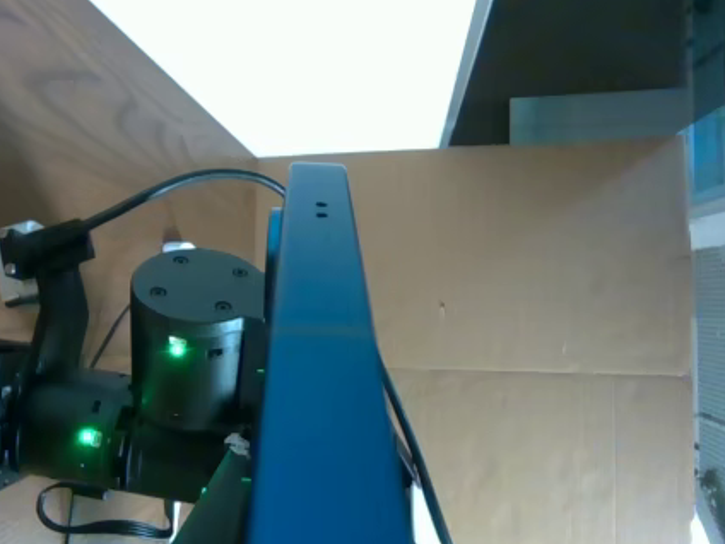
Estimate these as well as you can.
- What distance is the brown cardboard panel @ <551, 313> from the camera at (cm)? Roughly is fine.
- ~103 centimetres.
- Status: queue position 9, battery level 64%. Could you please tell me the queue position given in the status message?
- The queue position is 9.
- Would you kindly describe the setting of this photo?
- A cardboard-lined workspace beside a wooden surface
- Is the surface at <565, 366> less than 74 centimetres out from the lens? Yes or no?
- No.
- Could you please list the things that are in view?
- Black robot arm, blue bar, cables, cardboard, bright white panel, green lights
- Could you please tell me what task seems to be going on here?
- No clear task; the arm seems idle
